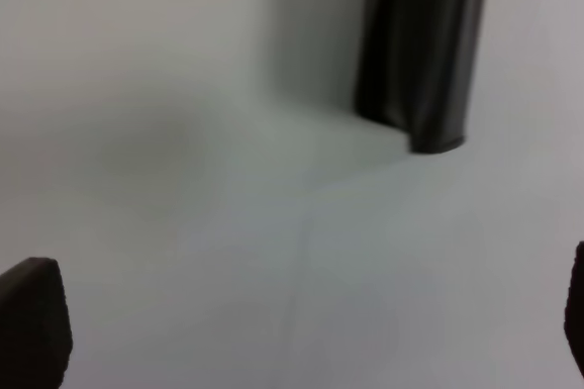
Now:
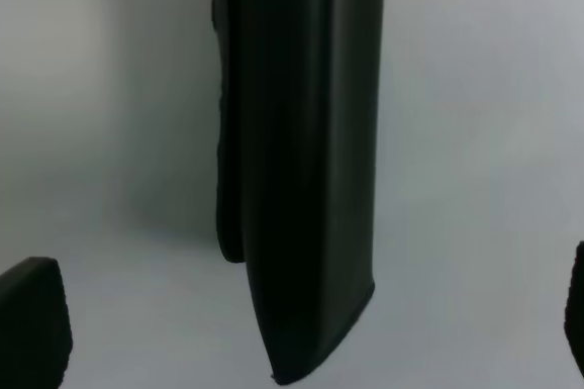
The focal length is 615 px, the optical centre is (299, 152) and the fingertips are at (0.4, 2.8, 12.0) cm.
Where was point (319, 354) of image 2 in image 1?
[439, 146]
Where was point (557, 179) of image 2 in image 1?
out of view
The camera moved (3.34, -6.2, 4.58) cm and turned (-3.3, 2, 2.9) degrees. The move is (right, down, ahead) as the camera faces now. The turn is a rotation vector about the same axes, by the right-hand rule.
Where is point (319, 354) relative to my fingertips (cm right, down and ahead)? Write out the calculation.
Match in image 1: (439, 146)
Lens distortion: small
With the camera's turn undone = (439, 146) rotated by (3.3, -2, -2.9) degrees = (416, 104)
Shift in y = 104 - 354 = -250 px
Pixels from centre = 104 - 152 = -48 px
Depth = (focal length * move down - pixels from centre * move ahead) / shift = (615 * (-6.2) - (-48) * 4.58) / (-250) = (-3813 - (-219.84)) / (-250) = -3593.16 / (-250) = 14.4 cm
Right of the camera = (x - centre x) * depth / focal length = (319 - 299) * 14.4 / 615 = 0.5 cm
Down from the camera = (y - centre y) * depth / focal length = (354 - 152) * 14.4 / 615 = 4.7 cm
Offset = (right, down, depth) - fingertips = (0.5, 4.7, 14.4) - (0.4, 2.8, 12.0) = (0.1, 1.9, 2.4) cm
Would closing now pinch that exact spot? no
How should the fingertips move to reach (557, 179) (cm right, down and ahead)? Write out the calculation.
Match in image 1: out of view, so can't triangulate
Depth ~ 19.8 cm
Right of the camera = (x - centre x) * depth / focal length = (557 - 299) * 19.8 / 615 = 8.3 cm
Down from the camera = (y - centre y) * depth / focal length = (179 - 152) * 19.8 / 615 = 0.9 cm
Offset = (right, down, depth) - fingertips = (8.3, 0.9, 19.8) - (0.4, 2.8, 12.0) = (7.9, -1.9, 7.8) cm
Would closing now pinch that exact spot? no
